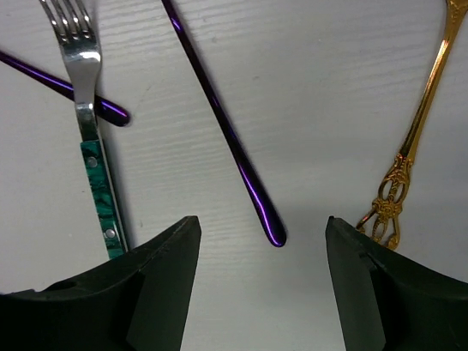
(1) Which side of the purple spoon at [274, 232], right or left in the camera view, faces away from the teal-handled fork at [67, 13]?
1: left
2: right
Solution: 2: right
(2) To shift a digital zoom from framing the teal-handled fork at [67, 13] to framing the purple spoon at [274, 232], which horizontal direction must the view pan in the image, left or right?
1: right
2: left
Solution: 1: right
